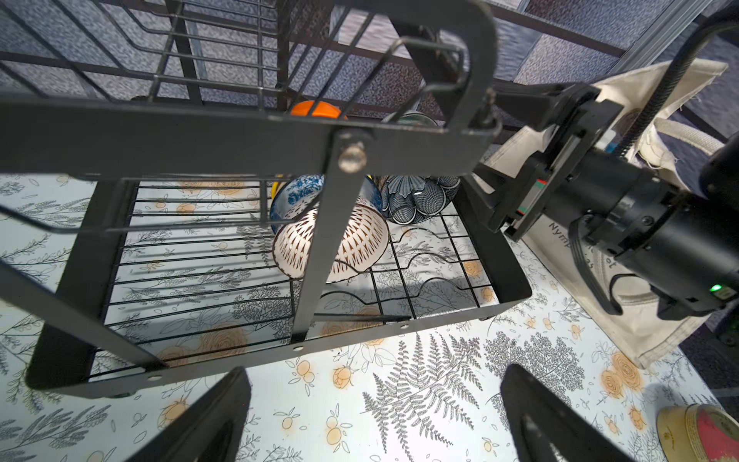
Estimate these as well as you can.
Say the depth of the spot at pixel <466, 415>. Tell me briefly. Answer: About 0.269 meters.
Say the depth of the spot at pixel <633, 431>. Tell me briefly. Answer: About 0.309 meters.
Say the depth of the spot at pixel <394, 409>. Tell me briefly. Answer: About 0.255 meters.
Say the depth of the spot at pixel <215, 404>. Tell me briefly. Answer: About 0.082 meters.
